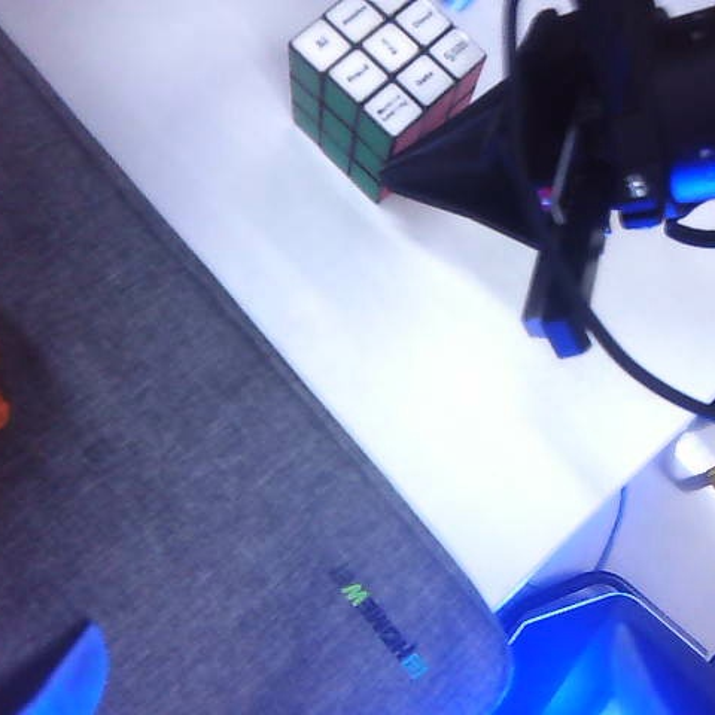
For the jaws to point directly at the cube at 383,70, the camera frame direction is up.
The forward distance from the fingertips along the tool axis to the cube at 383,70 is 22.4 cm.
